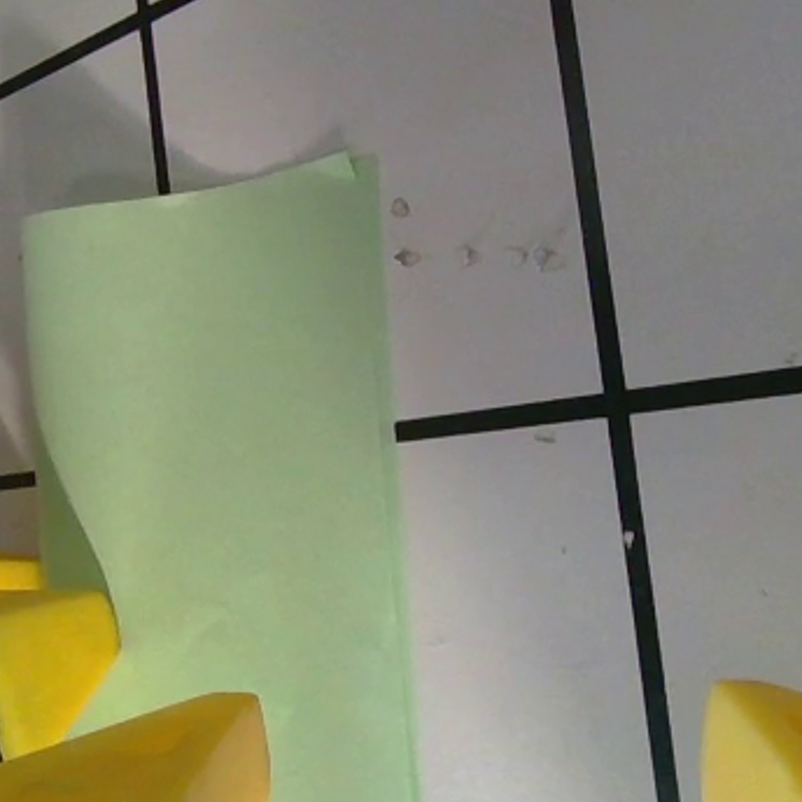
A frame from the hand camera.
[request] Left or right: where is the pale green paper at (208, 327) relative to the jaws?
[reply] Hmm, left.
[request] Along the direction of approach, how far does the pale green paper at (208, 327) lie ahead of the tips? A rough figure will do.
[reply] Roughly 12 centimeters ahead of the tips.
